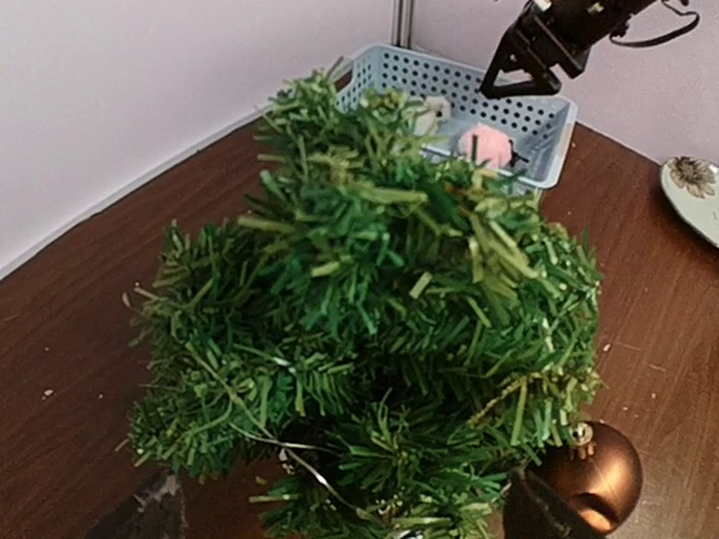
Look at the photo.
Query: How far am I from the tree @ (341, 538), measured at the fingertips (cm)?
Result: approximately 8.7 cm
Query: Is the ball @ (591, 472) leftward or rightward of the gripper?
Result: right
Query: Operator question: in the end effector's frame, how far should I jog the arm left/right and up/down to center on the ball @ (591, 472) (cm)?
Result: right 8.8 cm / down 4.4 cm
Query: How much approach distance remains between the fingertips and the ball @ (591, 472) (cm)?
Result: approximately 3.6 cm
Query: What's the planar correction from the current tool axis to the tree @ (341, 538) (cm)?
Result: left 0.1 cm / down 7.8 cm
